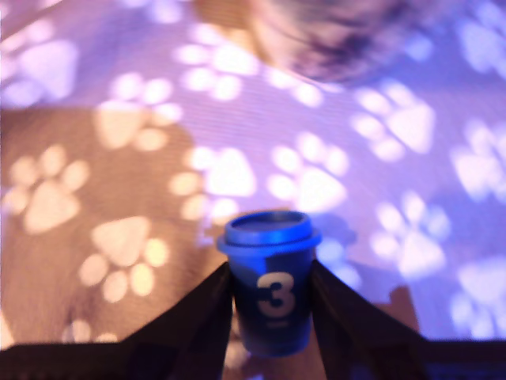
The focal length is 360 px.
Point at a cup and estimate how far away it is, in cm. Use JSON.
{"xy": [267, 245], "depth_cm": 10.2}
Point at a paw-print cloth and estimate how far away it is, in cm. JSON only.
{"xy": [150, 128], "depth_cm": 14.8}
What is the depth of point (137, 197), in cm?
14.5
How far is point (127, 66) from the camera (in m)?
0.149
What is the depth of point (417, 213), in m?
0.148
